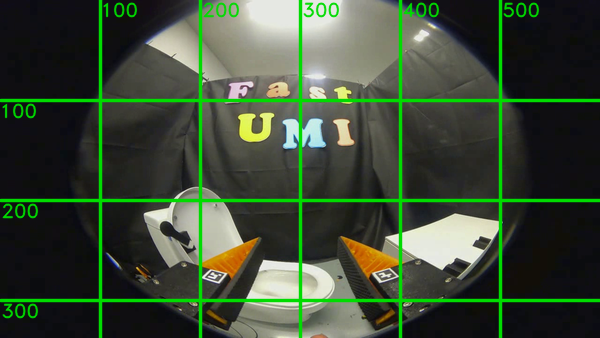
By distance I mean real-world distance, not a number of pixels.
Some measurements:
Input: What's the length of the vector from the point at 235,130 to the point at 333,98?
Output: approximately 103.6cm
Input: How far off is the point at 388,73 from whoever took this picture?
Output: approximately 93.3cm
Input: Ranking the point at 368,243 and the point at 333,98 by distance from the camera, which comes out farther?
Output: the point at 333,98
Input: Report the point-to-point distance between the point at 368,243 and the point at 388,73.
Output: approximately 178.0cm
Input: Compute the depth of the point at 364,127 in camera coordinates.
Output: approximately 130.8cm
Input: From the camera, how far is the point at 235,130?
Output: approximately 118.7cm
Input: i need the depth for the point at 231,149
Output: approximately 115.1cm
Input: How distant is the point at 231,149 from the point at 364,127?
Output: approximately 122.6cm
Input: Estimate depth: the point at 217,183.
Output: approximately 108.8cm
